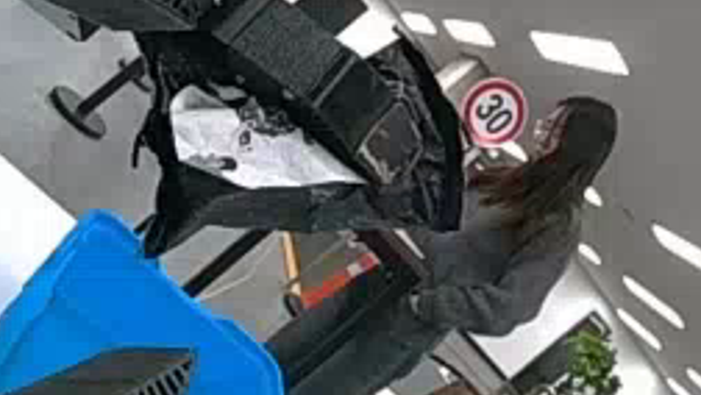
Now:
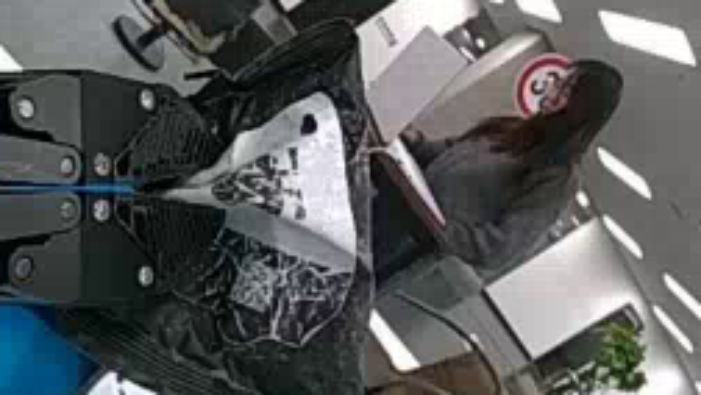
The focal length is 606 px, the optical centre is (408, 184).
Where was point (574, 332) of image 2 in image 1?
[545, 346]
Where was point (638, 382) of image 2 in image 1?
[613, 387]
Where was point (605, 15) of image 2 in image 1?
[536, 36]
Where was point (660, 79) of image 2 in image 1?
[595, 90]
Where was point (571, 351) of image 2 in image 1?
[545, 366]
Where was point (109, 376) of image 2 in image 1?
out of view
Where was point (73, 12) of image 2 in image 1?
[7, 87]
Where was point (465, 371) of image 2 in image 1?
out of view
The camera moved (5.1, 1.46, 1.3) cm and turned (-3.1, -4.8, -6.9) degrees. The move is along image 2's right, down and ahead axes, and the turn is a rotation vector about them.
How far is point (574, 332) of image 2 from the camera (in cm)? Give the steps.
Same point in image 1: (545, 346)
Lens distortion: small
Without the rotation = (545, 346) rotated by (3.1, 4.8, 6.9) degrees = (578, 333)
Parallax in x = 578 − 574 = 4 px, too small to triangulate
Depth ≈ 748.9 cm
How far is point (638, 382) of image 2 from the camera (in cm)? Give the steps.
Same point in image 1: (613, 387)
Lens distortion: small
Without the rotation = (613, 387) rotated by (3.1, 4.8, 6.9) degrees = (642, 383)
Parallax in x = 642 − 638 = 4 px, too small to triangulate
Depth ≈ 733.4 cm
